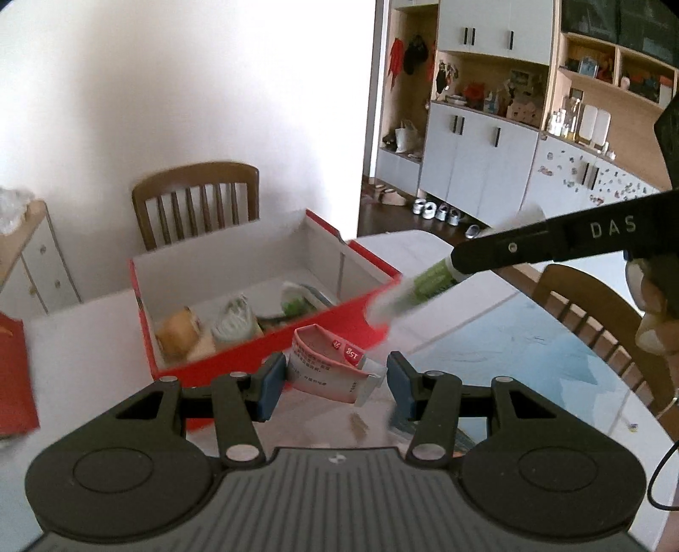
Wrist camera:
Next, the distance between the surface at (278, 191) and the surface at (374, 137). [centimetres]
Somewhere around 206.8 centimetres.

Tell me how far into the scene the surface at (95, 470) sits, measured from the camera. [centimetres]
That's 4.1 centimetres.

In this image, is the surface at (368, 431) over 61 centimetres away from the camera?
No.

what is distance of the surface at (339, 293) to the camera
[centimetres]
47.4 centimetres, roughly.

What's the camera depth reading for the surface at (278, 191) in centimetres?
About 120.3 centimetres.

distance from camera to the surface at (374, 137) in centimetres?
The depth is 287.2 centimetres.

